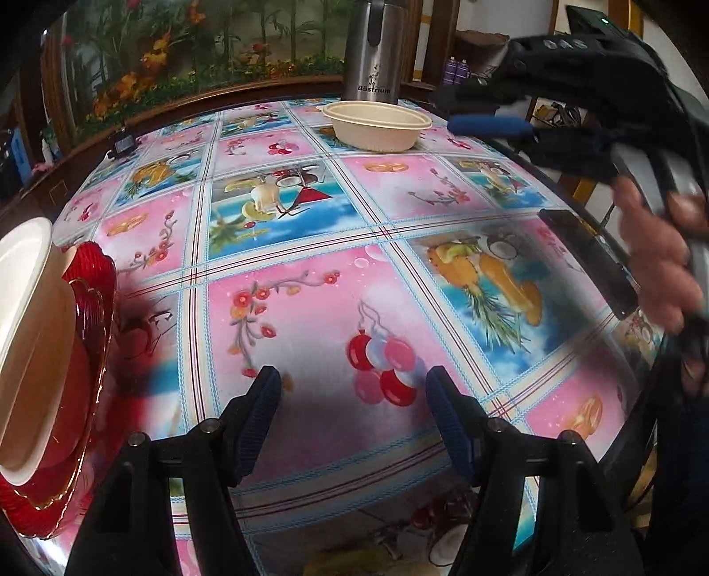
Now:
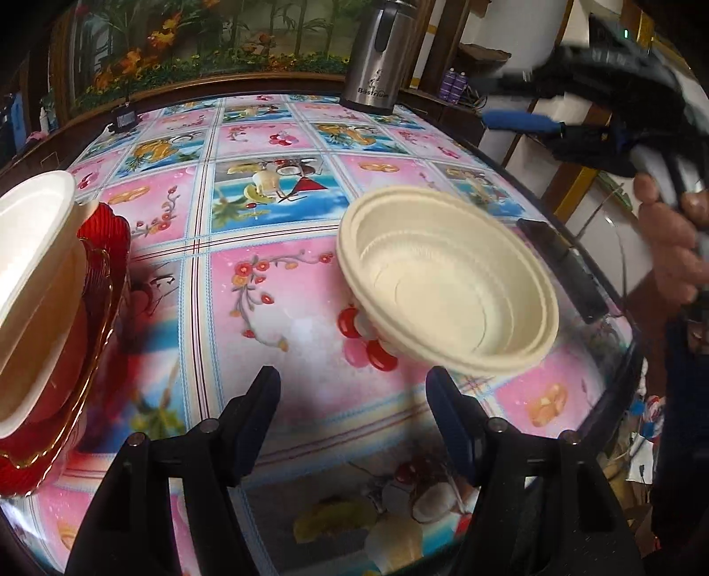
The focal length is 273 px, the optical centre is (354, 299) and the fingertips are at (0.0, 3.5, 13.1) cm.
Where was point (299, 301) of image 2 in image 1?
[304, 331]
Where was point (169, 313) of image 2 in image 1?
[169, 353]
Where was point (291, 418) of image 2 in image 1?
[298, 465]
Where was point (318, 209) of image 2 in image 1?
[322, 222]
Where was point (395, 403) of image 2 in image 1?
[414, 443]
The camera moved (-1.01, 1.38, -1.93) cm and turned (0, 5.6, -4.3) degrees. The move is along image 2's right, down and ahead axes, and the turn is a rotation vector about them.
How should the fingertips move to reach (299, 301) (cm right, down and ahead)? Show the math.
Same point in image 1: (304, 331)
Lens distortion: small
Without the rotation = (304, 331) rotated by (0, -5.6, 4.3) degrees = (274, 327)
Parallax in y = 327 - 301 = 26 px
Pixels from centre = 327 - 299 = 28 px
Depth = (focal length * move down - pixels from centre * move ahead) / parallax = (273 * 1.38 - 28 * (-1.93)) / 26 = (376.74 - (-54.04)) / 26 = 430.78 / 26 = 16.6 cm
Right of the camera = (x - centre x) * depth / focal length = (299 - 354) * 16.6 / 273 = -3.3 cm
Down from the camera = (y - centre y) * depth / focal length = (301 - 299) * 16.6 / 273 = 0.1 cm
Offset = (right, down, depth) - fingertips = (-3.3, 0.1, 16.6) - (0.0, 3.5, 13.1) = (-3.3, -3.4, 3.5) cm
Between the fingers? no
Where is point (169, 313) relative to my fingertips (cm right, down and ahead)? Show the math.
Same point in image 1: (169, 353)
Lens distortion: too large to triangulate
Depth: about 13.7 cm
Right of the camera: about -11.1 cm
Down from the camera: about 0.9 cm
Offset = (right, down, depth) - fingertips = (-11.1, 0.9, 13.7) - (0.0, 3.5, 13.1) = (-11.1, -2.6, 0.6) cm
Between the fingers? no
